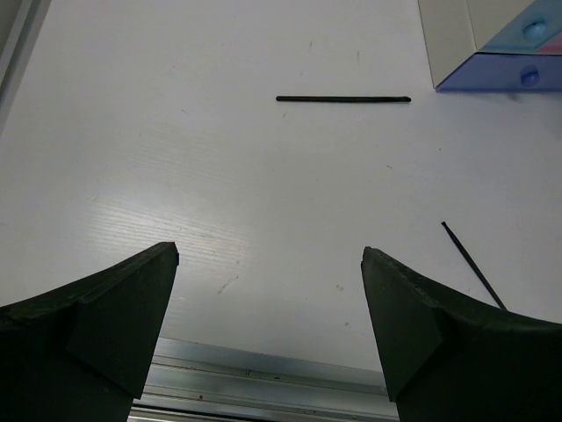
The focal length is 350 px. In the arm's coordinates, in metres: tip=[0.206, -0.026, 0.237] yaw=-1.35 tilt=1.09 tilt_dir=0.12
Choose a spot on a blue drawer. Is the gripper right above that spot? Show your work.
Blue drawer: pixel (537, 25)
Going straight down, the gripper lands at: (236, 271)
Offset right in the picture ≈ 0.285 m
Offset up in the picture ≈ 0.241 m
Picture right, in the arm's axes = (cos(yaw), sin(yaw)) = (cos(-1.35), sin(-1.35)) = (0.219, -0.976)
Picture up, in the arm's axes = (-sin(yaw), cos(yaw)) = (0.976, 0.219)
Move = offset right × picture right + offset up × picture up = 0.285 × (0.219, -0.976) + 0.241 × (0.976, 0.219) = (0.298, -0.225) m
New position = tip + move = (0.206, -0.026) + (0.298, -0.225) = (0.504, -0.251) m
Distance to move = √(0.298² + (-0.225)²) = 0.373 m
Lined up (within 0.02 m)? 0.373 ≥ 0.02, so no
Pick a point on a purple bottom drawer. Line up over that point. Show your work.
Purple bottom drawer: pixel (486, 72)
Going straight down, the gripper lands at: (236, 271)
Offset right in the picture ≈ 0.294 m
Offset up in the picture ≈ 0.242 m
Picture right, in the arm's axes = (cos(yaw), sin(yaw)) = (cos(-1.35), sin(-1.35)) = (0.219, -0.976)
Picture up, in the arm's axes = (-sin(yaw), cos(yaw)) = (0.976, 0.219)
Move = offset right × picture right + offset up × picture up = 0.294 × (0.219, -0.976) + 0.242 × (0.976, 0.219) = (0.301, -0.234) m
New position = tip + move = (0.206, -0.026) + (0.301, -0.234) = (0.507, -0.260) m
Distance to move = √(0.301² + (-0.234)²) = 0.381 m
Lined up before moving (within 0.02 m)? 0.381 ≥ 0.02, so no
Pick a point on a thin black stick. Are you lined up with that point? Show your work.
Thin black stick: pixel (469, 259)
Going straight down, the gripper lands at: (236, 271)
Offset right in the picture ≈ 0.282 m
Offset up in the picture ≈ 0.017 m
Picture right, in the arm's axes = (cos(yaw), sin(yaw)) = (cos(-1.35), sin(-1.35)) = (0.219, -0.976)
Picture up, in the arm's axes = (-sin(yaw), cos(yaw)) = (0.976, 0.219)
Move = offset right × picture right + offset up × picture up = 0.282 × (0.219, -0.976) + 0.017 × (0.976, 0.219) = (0.078, -0.272) m
New position = tip + move = (0.206, -0.026) + (0.078, -0.272) = (0.284, -0.298) m
Distance to move = √(0.078² + (-0.272)²) = 0.283 m
Lined up (within 0.02 m)? 0.283 ≥ 0.02, so no
